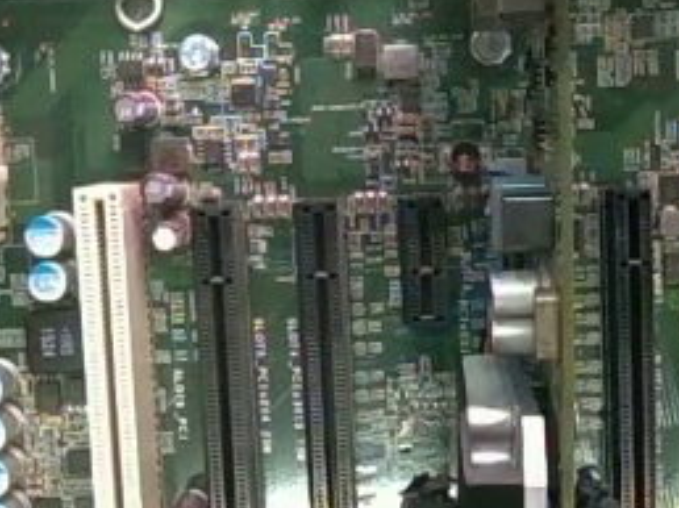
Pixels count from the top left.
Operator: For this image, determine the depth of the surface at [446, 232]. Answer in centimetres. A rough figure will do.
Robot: About 21 cm
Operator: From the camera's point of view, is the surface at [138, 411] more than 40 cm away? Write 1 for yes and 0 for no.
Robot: 0
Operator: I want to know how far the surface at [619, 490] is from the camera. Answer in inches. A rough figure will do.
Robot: About 8 in
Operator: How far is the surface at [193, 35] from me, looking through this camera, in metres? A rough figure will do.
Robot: About 0.21 m
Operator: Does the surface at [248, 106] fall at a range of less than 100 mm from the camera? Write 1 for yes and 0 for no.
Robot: 0
